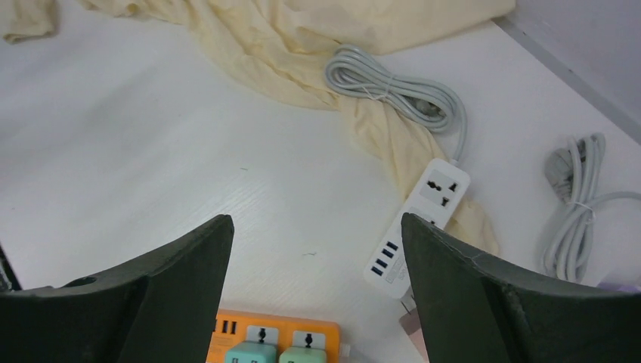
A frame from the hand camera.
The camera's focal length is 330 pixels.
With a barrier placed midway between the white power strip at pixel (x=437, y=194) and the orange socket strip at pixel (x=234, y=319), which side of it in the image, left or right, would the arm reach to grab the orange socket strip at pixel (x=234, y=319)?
left
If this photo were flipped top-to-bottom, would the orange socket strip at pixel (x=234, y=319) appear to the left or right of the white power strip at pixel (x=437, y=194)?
left
